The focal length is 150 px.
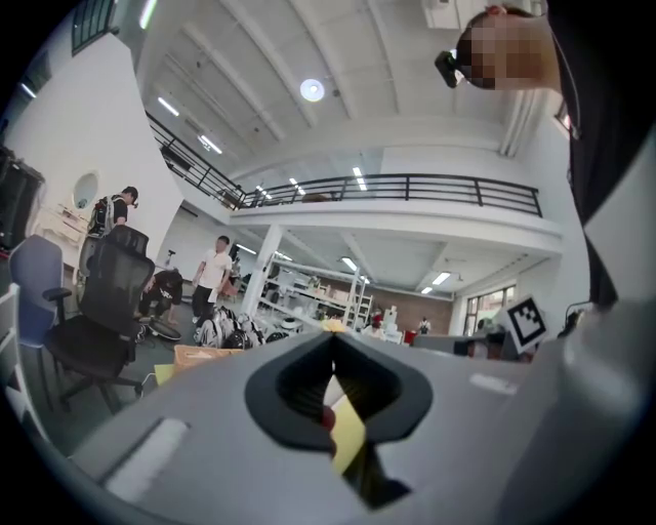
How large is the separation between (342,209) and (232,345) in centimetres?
259.1

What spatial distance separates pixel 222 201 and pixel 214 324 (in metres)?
4.298

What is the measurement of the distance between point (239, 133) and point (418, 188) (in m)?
6.778

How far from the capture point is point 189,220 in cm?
398.7

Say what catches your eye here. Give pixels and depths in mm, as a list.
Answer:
- railed gallery (410, 189): 2602 mm

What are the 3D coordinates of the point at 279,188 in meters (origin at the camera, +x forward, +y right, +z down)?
(4.127, -1.463, -1.993)

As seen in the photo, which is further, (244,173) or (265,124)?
(244,173)

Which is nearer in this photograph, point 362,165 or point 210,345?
point 210,345

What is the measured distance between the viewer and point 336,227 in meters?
2.698

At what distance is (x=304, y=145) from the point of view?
4468mm

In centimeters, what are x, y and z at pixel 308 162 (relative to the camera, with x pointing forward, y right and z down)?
(574.5, -90.6, -389.2)

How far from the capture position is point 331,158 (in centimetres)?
543.1

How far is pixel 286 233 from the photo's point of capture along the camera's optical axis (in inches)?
168.61

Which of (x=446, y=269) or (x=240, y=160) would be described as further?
(x=240, y=160)

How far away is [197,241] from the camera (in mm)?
4376

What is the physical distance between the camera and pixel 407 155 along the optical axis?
10.299ft

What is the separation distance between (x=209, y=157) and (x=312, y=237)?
649.6 centimetres

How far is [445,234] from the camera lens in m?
1.930
